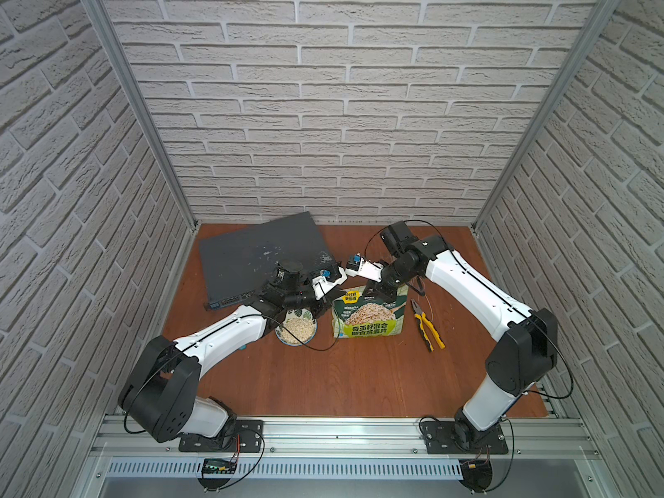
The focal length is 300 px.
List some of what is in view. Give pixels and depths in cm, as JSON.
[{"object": "yellow black pliers", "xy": [421, 317], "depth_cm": 95.4}, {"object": "aluminium front rail frame", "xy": [375, 441], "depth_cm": 77.1}]
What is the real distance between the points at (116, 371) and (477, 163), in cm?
130.2
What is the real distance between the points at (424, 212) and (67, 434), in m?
1.269
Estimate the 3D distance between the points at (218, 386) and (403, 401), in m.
0.508
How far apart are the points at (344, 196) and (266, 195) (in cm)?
30.4
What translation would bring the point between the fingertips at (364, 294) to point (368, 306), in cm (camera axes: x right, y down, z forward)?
1.4, 3.5, 2.5
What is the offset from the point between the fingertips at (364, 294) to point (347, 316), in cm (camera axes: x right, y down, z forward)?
-4.7, 6.2, 1.5
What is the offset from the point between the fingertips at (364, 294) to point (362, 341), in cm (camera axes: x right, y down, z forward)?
0.8, 15.4, 9.0
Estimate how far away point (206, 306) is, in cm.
95.9
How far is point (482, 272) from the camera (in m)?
1.088
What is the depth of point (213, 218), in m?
1.262
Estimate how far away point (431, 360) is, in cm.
88.6
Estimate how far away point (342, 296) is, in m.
0.810
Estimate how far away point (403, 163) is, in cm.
105.9
